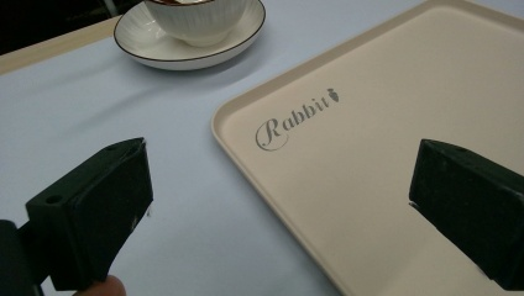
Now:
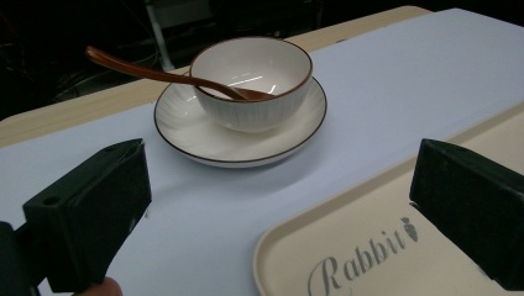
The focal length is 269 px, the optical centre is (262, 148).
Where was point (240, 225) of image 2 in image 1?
[200, 110]
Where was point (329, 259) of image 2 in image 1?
[271, 120]
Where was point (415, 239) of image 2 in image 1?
[337, 101]
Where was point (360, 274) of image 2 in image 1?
[294, 125]
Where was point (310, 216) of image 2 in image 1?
[255, 94]
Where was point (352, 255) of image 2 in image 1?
[289, 116]
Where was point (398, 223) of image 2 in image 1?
[325, 92]
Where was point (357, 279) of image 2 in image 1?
[292, 129]
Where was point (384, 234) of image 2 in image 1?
[314, 100]
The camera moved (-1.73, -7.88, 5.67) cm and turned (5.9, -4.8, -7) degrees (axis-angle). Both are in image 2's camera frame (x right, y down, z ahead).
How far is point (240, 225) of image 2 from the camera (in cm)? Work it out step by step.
Match in image 1: (200, 110)
Lens distortion: small
Corrected for the turn = (200, 110) rotated by (-5.9, 4.8, 7) degrees = (227, 133)
Disparity in y = 133 - 225 = -92 px
Pixels from centre = 133 - 148 = -15 px
Depth = (focal length * move down - pixels from centre * move ahead) / disparity = (269 * (-7.88) - (-15) * 5.67) / (-92) = (-2119.72 - (-85.05)) / (-92) = -2034.67 / (-92) = 22.1 cm
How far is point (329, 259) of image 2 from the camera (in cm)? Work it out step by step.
Match in image 1: (271, 120)
Lens distortion: small
Corrected for the turn = (271, 120) rotated by (-5.9, 4.8, 7) degrees = (295, 150)
Disparity in y = 150 - 259 = -109 px
Pixels from centre = 150 - 148 = 2 px
Depth = (focal length * move down - pixels from centre * move ahead) / disparity = (269 * (-7.88) - 2 * 5.67) / (-109) = (-2119.72 - 11.34) / (-109) = -2131.06 / (-109) = 19.6 cm
